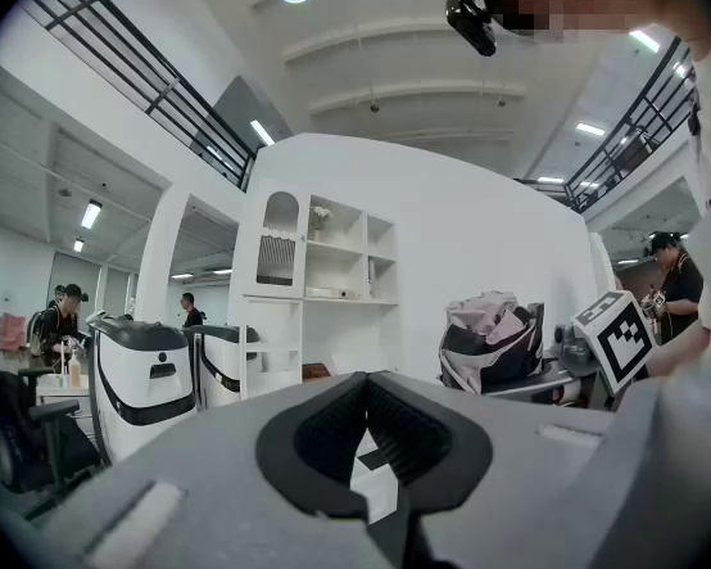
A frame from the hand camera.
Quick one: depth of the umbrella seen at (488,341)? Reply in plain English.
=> 0.16 m, roughly.
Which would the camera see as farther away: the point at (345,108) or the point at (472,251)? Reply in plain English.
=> The point at (345,108) is deeper.
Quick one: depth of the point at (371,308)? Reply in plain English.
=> It's about 1.58 m away.
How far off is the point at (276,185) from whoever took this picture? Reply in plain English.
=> The camera is 0.97 m from the point at (276,185).
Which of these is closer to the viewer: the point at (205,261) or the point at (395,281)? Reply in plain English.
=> The nearer one is the point at (395,281).
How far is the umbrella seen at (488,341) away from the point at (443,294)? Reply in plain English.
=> It's about 1.23 m.
